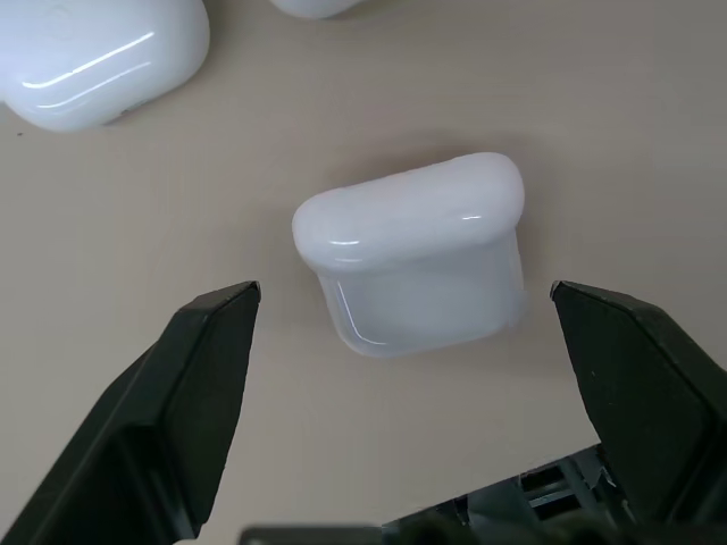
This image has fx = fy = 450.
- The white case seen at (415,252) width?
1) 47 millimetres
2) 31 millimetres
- 1)
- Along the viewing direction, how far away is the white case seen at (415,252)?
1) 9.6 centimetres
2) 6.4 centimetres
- 1)
